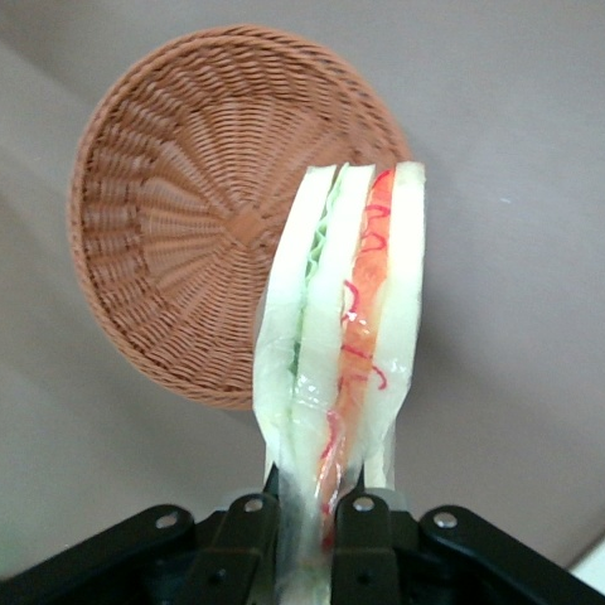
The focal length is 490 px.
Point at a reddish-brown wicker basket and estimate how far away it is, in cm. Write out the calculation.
Location: (198, 148)
Opposite edges: (117, 346), (310, 41)
Size in pixels = √((310 - 117)² + (346 - 41)²) = 361 px
Actual size ≈ 28.5 cm
Depth = focal length × actual size / size in pixels = 490 × 28.5 / 361 = 38.7 cm
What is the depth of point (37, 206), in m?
0.471
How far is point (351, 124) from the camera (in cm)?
37.2
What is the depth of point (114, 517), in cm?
50.1
